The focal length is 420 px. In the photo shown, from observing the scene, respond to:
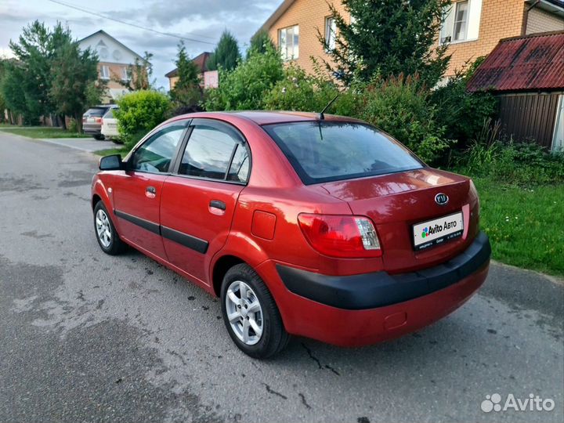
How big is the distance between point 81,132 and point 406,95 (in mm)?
24075

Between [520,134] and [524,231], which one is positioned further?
[520,134]

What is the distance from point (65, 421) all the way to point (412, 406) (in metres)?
1.95

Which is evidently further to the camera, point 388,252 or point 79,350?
point 79,350

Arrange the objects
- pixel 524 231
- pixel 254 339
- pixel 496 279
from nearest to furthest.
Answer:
pixel 254 339 < pixel 496 279 < pixel 524 231

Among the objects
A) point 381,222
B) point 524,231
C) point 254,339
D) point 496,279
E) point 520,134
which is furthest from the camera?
point 520,134

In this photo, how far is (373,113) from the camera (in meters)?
7.87

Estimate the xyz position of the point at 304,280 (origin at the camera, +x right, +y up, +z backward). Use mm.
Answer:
(126, -390, -2369)

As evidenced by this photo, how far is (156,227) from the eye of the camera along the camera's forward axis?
12.2 ft

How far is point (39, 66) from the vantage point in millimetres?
28234

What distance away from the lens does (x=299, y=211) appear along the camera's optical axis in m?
2.39

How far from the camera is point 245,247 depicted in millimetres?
2689

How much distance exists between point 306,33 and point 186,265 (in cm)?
1950

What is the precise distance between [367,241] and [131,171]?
279cm

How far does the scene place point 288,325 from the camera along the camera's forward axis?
101 inches

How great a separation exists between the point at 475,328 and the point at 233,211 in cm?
207

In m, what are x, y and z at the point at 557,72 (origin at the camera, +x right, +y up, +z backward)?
(6.09, 3.07, -9.30)

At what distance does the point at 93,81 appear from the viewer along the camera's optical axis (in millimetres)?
26391

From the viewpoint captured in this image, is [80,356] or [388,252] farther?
[80,356]

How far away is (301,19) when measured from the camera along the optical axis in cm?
2073

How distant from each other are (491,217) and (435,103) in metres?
3.78

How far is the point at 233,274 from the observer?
286cm

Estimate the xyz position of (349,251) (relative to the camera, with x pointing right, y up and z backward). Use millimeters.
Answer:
(369, -216, -2295)
